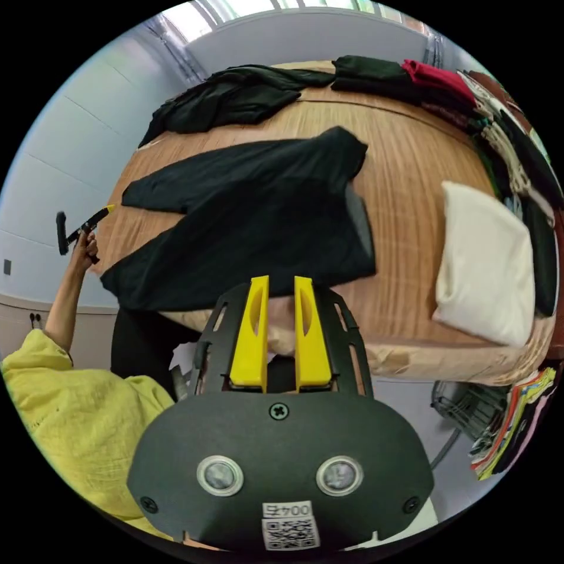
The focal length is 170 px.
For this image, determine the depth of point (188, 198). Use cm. 40
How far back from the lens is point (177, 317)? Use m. 0.38
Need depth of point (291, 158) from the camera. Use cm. 32
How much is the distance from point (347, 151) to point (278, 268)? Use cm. 33
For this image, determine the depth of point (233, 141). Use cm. 43
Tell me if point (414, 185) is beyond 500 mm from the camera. nope
